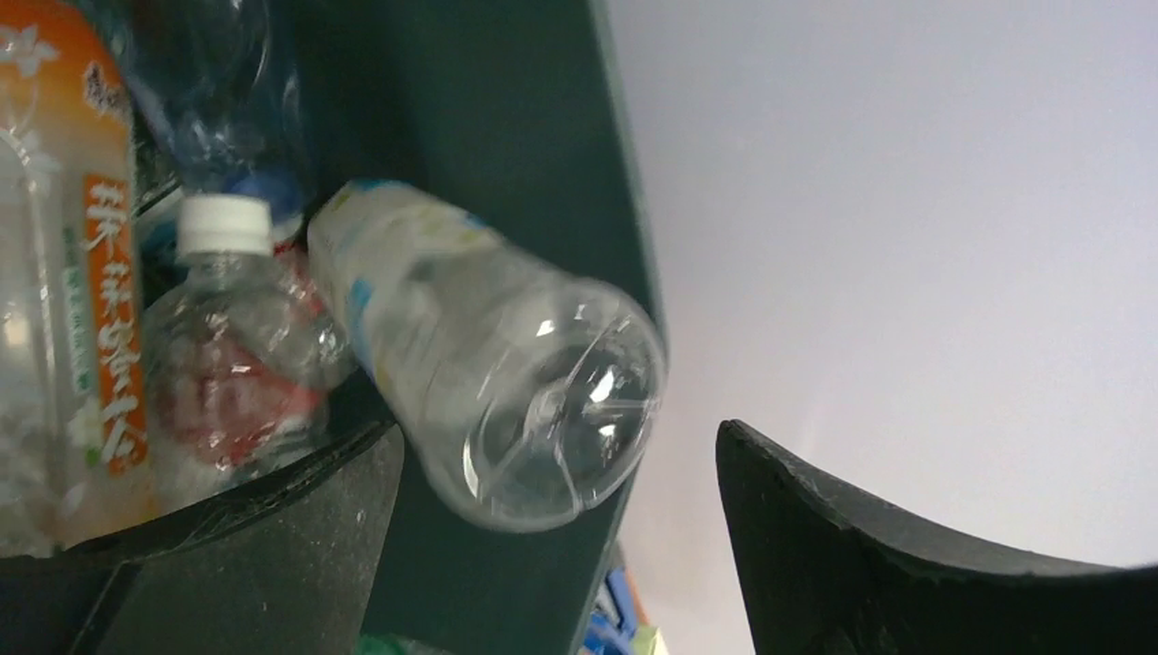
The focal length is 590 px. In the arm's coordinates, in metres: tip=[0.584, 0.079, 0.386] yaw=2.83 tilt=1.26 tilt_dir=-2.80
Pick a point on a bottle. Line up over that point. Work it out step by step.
Bottle: at (508, 351)
Where the gripper would land: (479, 415)
Error right in the image ≈ 0.007 m
Error up in the image ≈ 0.017 m
Image right, in the arm's axes = (cos(yaw), sin(yaw)) = (cos(2.83), sin(2.83)) = (-0.952, 0.307)
Image up, in the arm's axes = (-sin(yaw), cos(yaw)) = (-0.307, -0.952)
Move = error right × image right + error up × image up = 0.007 × (-0.952, 0.307) + 0.017 × (-0.307, -0.952) = (-0.012, -0.014) m
Goal = tip + move = (0.584, 0.079) + (-0.012, -0.014) = (0.572, 0.065) m
Length of the move = √((-0.012)² + (-0.014)²) = 0.018 m
Lined up to begin with (within 0.02 m)? 0.018 < 0.02, so yes
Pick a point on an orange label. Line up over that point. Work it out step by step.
Orange label: at (107, 191)
Where the gripper would land: (479, 415)
Error right in the image ≈ -0.027 m
Error up in the image ≈ 0.058 m
Image right, in the arm's axes = (cos(yaw), sin(yaw)) = (cos(2.83), sin(2.83)) = (-0.952, 0.307)
Image up, in the arm's axes = (-sin(yaw), cos(yaw)) = (-0.307, -0.952)
Move = error right × image right + error up × image up = -0.027 × (-0.952, 0.307) + 0.058 × (-0.307, -0.952) = (0.008, -0.064) m
Goal = tip + move = (0.584, 0.079) + (0.008, -0.064) = (0.592, 0.015) m
Length of the move = √(0.008² + (-0.064)²) = 0.064 m
Lined up to begin with (within 0.02 m)? 0.064 ≥ 0.02, so no
